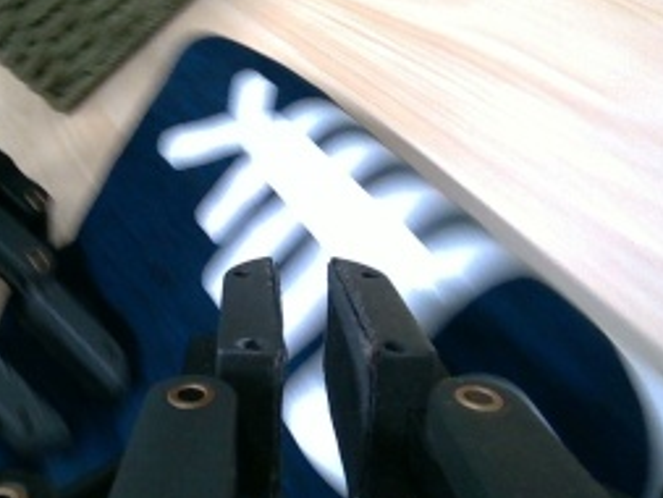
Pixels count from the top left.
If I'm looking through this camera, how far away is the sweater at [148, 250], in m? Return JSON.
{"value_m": 0.211}
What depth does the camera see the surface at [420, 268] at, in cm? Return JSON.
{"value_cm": 16.4}
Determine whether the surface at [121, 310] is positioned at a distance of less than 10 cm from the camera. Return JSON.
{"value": false}
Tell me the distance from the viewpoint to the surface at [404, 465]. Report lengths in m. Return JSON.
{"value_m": 0.076}
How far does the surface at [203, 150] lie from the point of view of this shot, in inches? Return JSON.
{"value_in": 8.6}
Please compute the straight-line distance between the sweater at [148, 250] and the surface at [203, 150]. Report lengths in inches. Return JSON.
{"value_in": 1.8}
